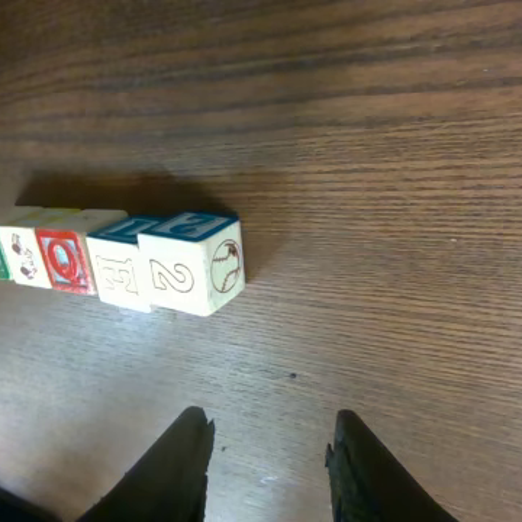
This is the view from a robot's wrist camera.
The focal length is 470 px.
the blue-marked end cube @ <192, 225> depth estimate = 18.4 cm
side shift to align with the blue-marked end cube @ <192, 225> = 3.0 cm left
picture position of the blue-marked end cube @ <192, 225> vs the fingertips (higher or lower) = higher
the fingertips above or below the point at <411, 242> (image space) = below
